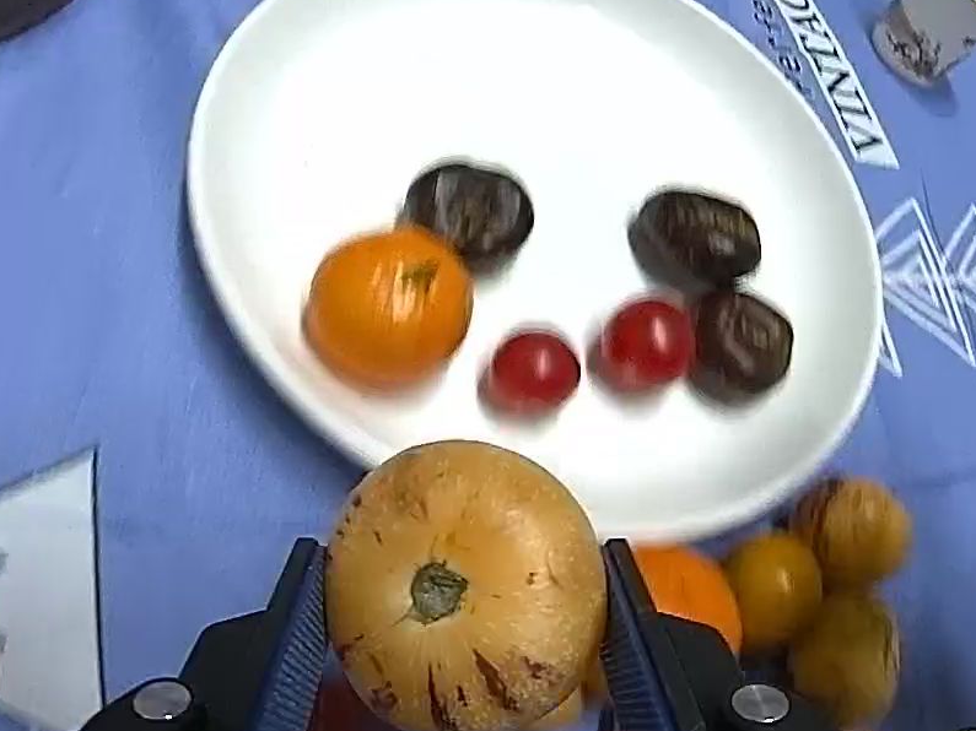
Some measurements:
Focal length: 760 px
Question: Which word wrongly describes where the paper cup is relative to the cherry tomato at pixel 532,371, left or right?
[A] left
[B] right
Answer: A

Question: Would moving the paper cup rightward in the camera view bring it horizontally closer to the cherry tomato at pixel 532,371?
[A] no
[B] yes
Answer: A

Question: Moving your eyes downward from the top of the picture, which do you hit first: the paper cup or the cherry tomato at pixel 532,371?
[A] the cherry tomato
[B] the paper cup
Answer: B

